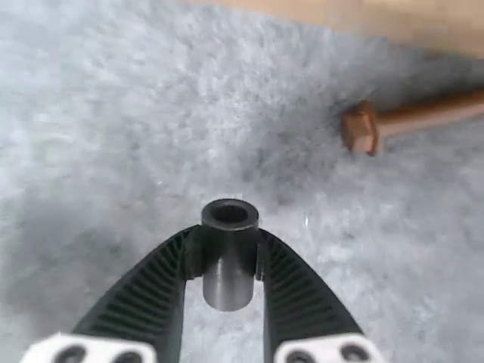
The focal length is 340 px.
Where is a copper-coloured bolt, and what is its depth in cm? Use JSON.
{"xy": [408, 120], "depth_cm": 11.8}
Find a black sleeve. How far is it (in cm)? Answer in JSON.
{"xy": [228, 286], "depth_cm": 11.4}
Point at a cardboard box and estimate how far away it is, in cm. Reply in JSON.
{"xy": [393, 18], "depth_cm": 11.5}
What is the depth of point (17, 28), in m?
0.121
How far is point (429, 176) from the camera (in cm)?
14.0
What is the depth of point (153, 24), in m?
0.119
